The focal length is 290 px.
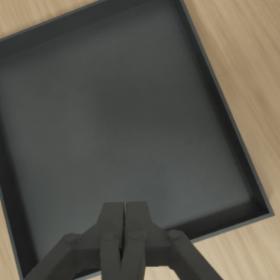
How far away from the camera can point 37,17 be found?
285 mm

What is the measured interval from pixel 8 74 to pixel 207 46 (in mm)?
188

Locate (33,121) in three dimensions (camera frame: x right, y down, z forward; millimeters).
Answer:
(-98, -17, 263)

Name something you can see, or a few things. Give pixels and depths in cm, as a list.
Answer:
- tray (111, 125): 25.4 cm

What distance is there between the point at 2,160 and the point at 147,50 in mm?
161

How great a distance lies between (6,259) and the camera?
0.808ft

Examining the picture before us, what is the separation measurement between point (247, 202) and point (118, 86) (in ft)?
0.483

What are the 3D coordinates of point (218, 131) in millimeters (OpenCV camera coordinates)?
(66, -7, 243)

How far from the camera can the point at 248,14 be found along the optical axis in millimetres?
262

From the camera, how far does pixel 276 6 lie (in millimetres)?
260

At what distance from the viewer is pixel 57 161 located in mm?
253

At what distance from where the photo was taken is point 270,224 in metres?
0.228

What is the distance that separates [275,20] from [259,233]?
0.185m

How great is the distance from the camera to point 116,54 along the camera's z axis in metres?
0.265

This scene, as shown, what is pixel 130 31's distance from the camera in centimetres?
26.8

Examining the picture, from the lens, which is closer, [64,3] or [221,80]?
[221,80]
